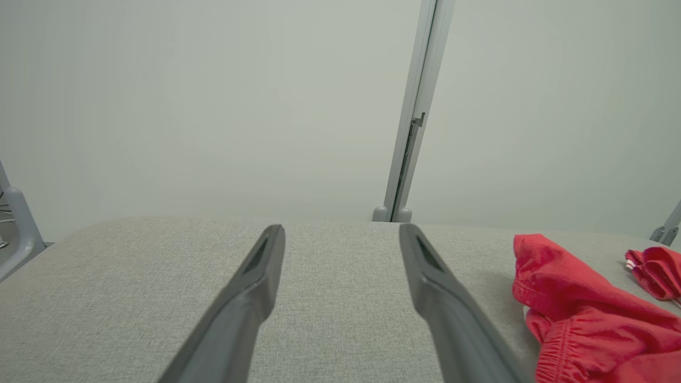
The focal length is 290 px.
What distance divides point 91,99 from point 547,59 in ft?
3.489

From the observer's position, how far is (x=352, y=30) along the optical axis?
639 mm

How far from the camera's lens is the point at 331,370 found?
0.708 feet

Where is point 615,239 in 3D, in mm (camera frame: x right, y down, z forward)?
(513, 88, 500)

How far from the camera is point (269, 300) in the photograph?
0.083 metres

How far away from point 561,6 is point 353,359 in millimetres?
847

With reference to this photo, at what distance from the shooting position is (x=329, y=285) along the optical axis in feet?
1.011

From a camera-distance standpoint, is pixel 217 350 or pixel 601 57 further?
pixel 601 57

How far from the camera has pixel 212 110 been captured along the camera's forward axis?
691 mm

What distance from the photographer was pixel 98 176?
739mm

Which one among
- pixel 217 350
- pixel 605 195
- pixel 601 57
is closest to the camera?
pixel 217 350

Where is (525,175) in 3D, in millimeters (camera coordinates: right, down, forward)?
(528, -46, 803)

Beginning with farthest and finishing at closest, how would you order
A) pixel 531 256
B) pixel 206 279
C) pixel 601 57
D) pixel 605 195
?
pixel 605 195
pixel 601 57
pixel 206 279
pixel 531 256

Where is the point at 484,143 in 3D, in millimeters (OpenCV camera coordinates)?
(381, -126, 758)

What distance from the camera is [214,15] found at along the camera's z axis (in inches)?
24.17

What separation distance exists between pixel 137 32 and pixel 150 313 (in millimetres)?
621

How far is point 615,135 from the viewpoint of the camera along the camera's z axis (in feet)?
2.524

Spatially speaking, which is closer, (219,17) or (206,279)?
(206,279)

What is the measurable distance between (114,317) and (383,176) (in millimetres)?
642

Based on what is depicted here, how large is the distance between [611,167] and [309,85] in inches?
35.22

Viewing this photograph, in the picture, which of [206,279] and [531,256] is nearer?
[531,256]

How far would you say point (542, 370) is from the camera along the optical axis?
18.6cm

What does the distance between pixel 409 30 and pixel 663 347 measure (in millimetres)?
664
